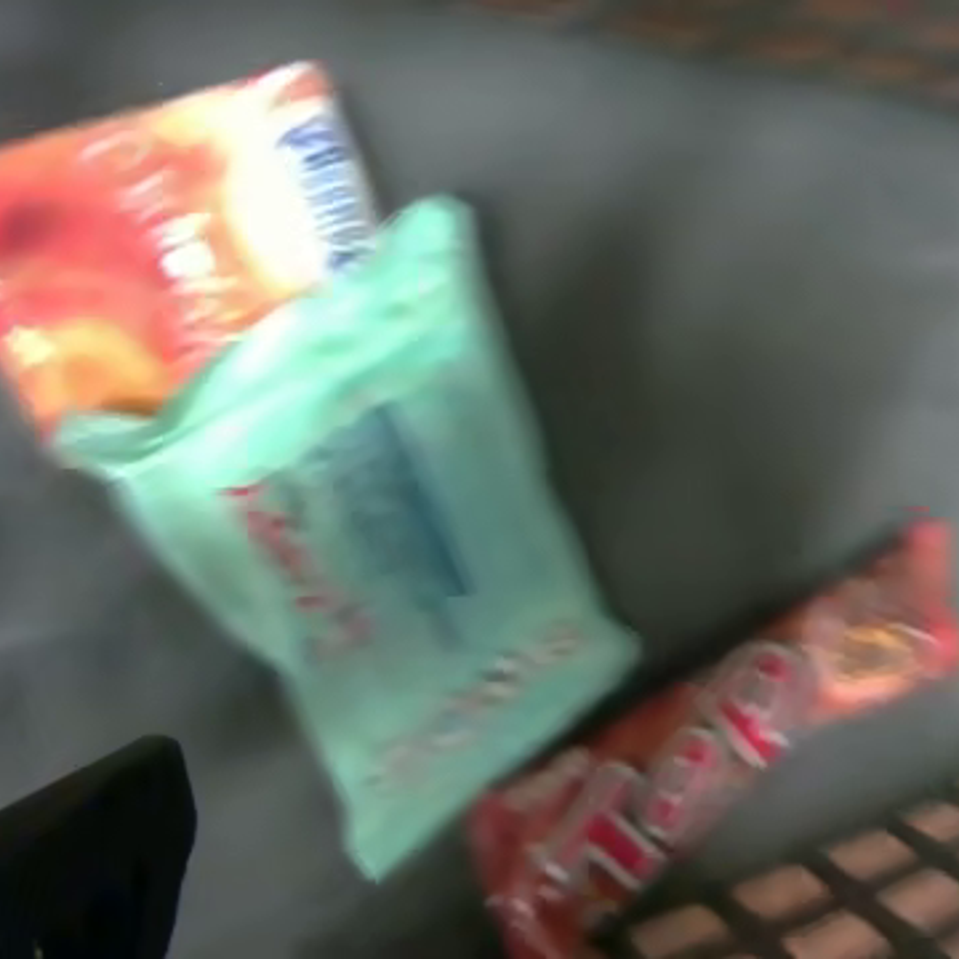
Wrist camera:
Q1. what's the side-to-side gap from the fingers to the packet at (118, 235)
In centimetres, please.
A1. Left 8 cm

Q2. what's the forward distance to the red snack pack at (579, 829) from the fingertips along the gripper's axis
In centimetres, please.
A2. 9 cm

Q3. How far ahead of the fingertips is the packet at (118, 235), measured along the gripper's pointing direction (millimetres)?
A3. 85 mm

